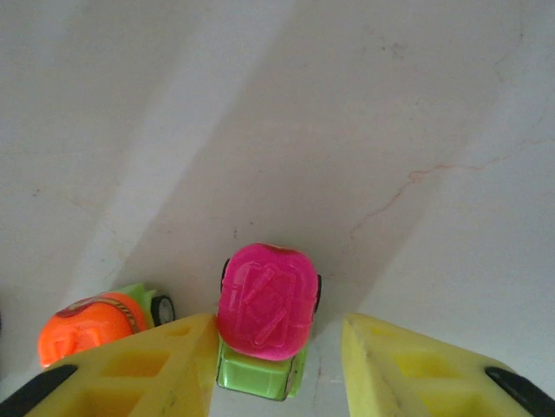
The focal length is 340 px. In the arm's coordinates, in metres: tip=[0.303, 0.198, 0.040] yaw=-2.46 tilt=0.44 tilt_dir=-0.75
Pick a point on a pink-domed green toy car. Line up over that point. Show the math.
Pink-domed green toy car: at (264, 317)
Where the gripper would land: (280, 330)
Error right in the picture ~ -0.003 m
Error up in the picture ~ 0.008 m
Picture right, in the arm's axes = (cos(yaw), sin(yaw)) = (cos(-2.46), sin(-2.46)) = (-0.777, -0.630)
Picture up, in the arm's axes = (-sin(yaw), cos(yaw)) = (0.630, -0.777)
Move = error right * picture right + error up * picture up = -0.003 * (-0.777, -0.630) + 0.008 * (0.630, -0.777) = (0.007, -0.004) m
Target = tip + move = (0.303, 0.198) + (0.007, -0.004) = (0.310, 0.194) m
Length of the move = sqrt(0.007**2 + (-0.004)**2) = 0.008 m
Lined up before the move (within 0.02 m)? 0.008 < 0.02, so yes
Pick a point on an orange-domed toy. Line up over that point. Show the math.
Orange-domed toy: at (91, 326)
Where the gripper would land: (280, 330)
Error right in the picture ~ -0.049 m
Error up in the picture ~ 0.003 m
Picture right, in the arm's axes = (cos(yaw), sin(yaw)) = (cos(-2.46), sin(-2.46)) = (-0.777, -0.630)
Picture up, in the arm's axes = (-sin(yaw), cos(yaw)) = (0.630, -0.777)
Move = error right * picture right + error up * picture up = -0.049 * (-0.777, -0.630) + 0.003 * (0.630, -0.777) = (0.040, 0.029) m
Target = tip + move = (0.303, 0.198) + (0.040, 0.029) = (0.343, 0.227) m
Length of the move = sqrt(0.040**2 + 0.029**2) = 0.049 m
Lined up before the move (within 0.02 m)? 0.049 >= 0.02, so no
